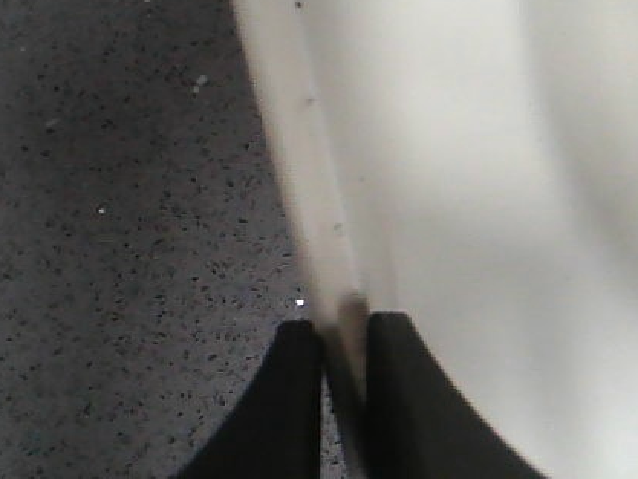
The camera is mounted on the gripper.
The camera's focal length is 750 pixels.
Q: what is distance of the point at <413, 320> to the camera
A. 27.9 cm
B. 19.2 cm
C. 40.6 cm
D. 13.2 cm
A: D. 13.2 cm
Q: Need to know the nearer one: the point at <86, 305> or the point at <343, 32>.
A. the point at <343, 32>
B. the point at <86, 305>
A: A. the point at <343, 32>
Q: Of the point at <202, 130> and the point at <300, 123>, which is a longer way from the camera?
A. the point at <300, 123>
B. the point at <202, 130>
A: B. the point at <202, 130>
